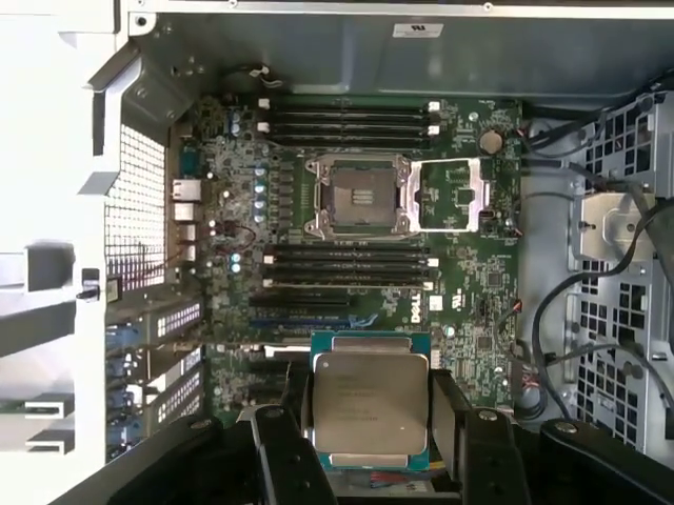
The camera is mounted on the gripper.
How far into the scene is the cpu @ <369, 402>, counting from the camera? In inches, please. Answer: 6.1 inches
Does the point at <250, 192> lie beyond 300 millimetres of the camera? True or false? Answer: true
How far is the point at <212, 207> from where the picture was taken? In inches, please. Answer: 14.6 inches
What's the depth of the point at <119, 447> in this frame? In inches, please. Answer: 10.0 inches
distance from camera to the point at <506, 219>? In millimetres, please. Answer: 377 millimetres
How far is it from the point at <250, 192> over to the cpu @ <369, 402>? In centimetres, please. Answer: 26.2 centimetres
